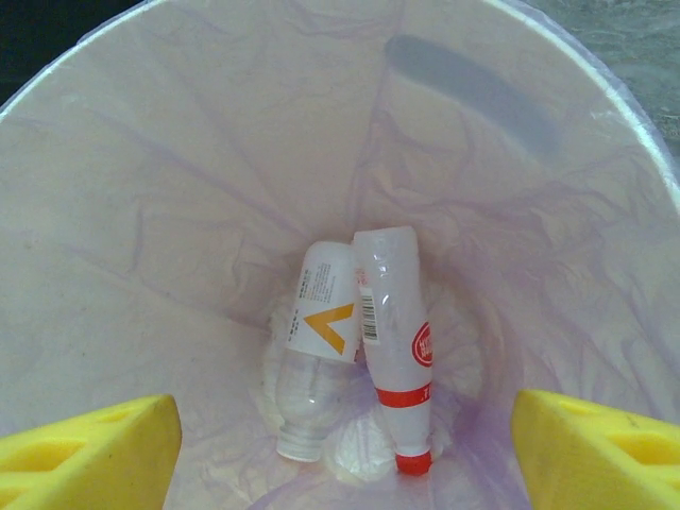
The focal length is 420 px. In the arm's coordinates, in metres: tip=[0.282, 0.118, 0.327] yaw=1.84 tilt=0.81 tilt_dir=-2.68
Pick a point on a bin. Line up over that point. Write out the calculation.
Bin: at (160, 213)
Spot straight below the gripper: (410, 408)
Gap right in the image ~ -0.133 m
Gap up in the image ~ 0.115 m
Image right, in the arm's axes = (cos(yaw), sin(yaw)) = (cos(1.84), sin(1.84)) = (-0.266, 0.964)
Image up, in the arm's axes = (-sin(yaw), cos(yaw)) = (-0.964, -0.266)
Move = gap right * image right + gap up * image up = -0.133 * (-0.266, 0.964) + 0.115 * (-0.964, -0.266) = (-0.075, -0.159) m
New position = tip + move = (0.282, 0.118) + (-0.075, -0.159) = (0.207, -0.041) m
Length of the move = sqrt((-0.075)**2 + (-0.159)**2) = 0.176 m
Lined up before the move (within 0.02 m)? 0.176 >= 0.02, so no
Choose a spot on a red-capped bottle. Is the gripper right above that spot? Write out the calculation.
Red-capped bottle: at (395, 352)
Spot straight below the gripper: (410, 408)
Gap right in the image ~ -0.007 m
Gap up in the image ~ 0.042 m
Image right, in the arm's axes = (cos(yaw), sin(yaw)) = (cos(1.84), sin(1.84)) = (-0.266, 0.964)
Image up, in the arm's axes = (-sin(yaw), cos(yaw)) = (-0.964, -0.266)
Move = gap right * image right + gap up * image up = -0.007 * (-0.266, 0.964) + 0.042 * (-0.964, -0.266) = (-0.039, -0.018) m
New position = tip + move = (0.282, 0.118) + (-0.039, -0.018) = (0.243, 0.100) m
Length of the move = sqrt((-0.039)**2 + (-0.018)**2) = 0.043 m
Lined up (within 0.02 m)? 0.043 >= 0.02, so no
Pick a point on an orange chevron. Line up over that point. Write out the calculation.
Orange chevron: at (336, 336)
Spot straight below the gripper: (410, 408)
Gap right in the image ~ -0.056 m
Gap up in the image ~ 0.058 m
Image right, in the arm's axes = (cos(yaw), sin(yaw)) = (cos(1.84), sin(1.84)) = (-0.266, 0.964)
Image up, in the arm's axes = (-sin(yaw), cos(yaw)) = (-0.964, -0.266)
Move = gap right * image right + gap up * image up = -0.056 * (-0.266, 0.964) + 0.058 * (-0.964, -0.266) = (-0.041, -0.069) m
New position = tip + move = (0.282, 0.118) + (-0.041, -0.069) = (0.241, 0.049) m
Length of the move = sqrt((-0.041)**2 + (-0.069)**2) = 0.080 m
Lined up before the move (within 0.02 m)? 0.080 >= 0.02, so no
